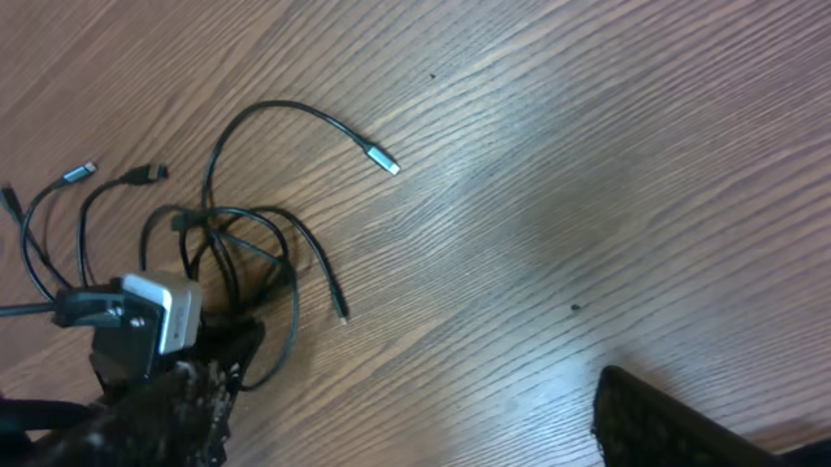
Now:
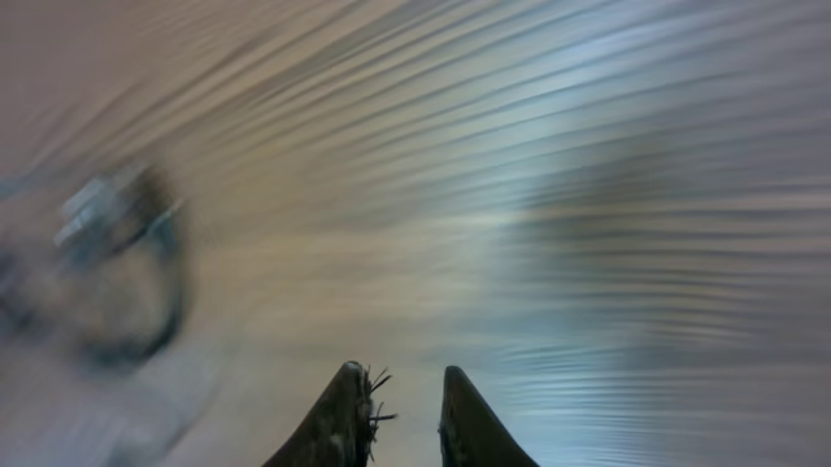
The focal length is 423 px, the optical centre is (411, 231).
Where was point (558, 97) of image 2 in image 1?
[362, 53]
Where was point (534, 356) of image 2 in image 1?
[415, 213]
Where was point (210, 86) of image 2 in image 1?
[154, 135]
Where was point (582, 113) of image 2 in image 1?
[377, 57]
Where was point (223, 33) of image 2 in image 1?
[154, 97]
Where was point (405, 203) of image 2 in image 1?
[303, 153]
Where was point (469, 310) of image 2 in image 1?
[366, 204]
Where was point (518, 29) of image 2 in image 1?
[326, 26]
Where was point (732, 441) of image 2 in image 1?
[540, 207]
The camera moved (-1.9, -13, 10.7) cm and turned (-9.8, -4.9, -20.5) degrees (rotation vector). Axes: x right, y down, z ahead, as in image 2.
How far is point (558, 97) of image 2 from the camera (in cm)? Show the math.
In image 1: (362, 53)
Lens distortion: small
Corrected for the turn = (362, 53) rotated by (9.8, 4.9, 20.5) degrees = (480, -38)
Disparity in y = -38 - 97 = -135 px
Pixels from centre = -38 - 231 = -269 px
Depth = (focal length × move down - pixels from centre × move ahead) / disparity = (423 × (-13) - (-269) × 10.7) / (-135) = (-5499 - (-2878.3)) / (-135) = -2620.7 / (-135) = 19.4 cm
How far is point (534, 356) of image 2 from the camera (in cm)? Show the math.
In image 1: (415, 213)
Lens distortion: small
Corrected for the turn = (415, 213) rotated by (9.8, 4.9, 20.5) degrees = (470, 150)
Disparity in y = 150 - 356 = -206 px
Pixels from centre = 150 - 231 = -81 px
Depth = (focal length × move down - pixels from centre × move ahead) / disparity = (423 × (-13) - (-81) × 10.7) / (-206) = (-5499 - (-866.7)) / (-206) = -4632.3 / (-206) = 22.5 cm
